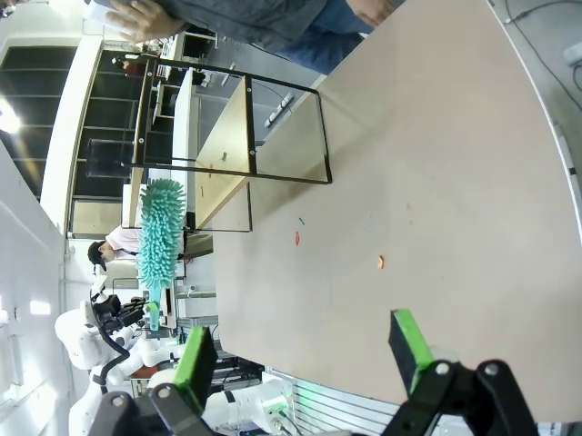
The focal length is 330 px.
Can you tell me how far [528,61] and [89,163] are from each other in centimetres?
160.9

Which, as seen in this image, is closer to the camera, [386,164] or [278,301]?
[386,164]

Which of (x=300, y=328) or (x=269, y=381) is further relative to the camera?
(x=269, y=381)

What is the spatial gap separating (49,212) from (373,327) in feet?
19.456

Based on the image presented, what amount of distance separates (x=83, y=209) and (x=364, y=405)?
592.9cm

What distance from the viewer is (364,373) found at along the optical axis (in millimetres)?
494

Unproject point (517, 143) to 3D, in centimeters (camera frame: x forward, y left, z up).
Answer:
(28.5, -24.3, 8.6)

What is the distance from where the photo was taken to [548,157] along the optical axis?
25.3 centimetres

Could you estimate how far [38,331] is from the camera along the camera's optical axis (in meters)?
3.334

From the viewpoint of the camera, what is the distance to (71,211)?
495.0 centimetres

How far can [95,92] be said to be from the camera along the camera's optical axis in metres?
5.256

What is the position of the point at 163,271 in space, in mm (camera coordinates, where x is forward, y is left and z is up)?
(759, 315, -115)

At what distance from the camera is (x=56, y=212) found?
4.629m

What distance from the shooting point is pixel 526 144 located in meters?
0.276

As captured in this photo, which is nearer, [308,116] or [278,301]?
[308,116]

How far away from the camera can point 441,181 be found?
38.1 cm

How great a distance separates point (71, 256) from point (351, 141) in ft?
19.875

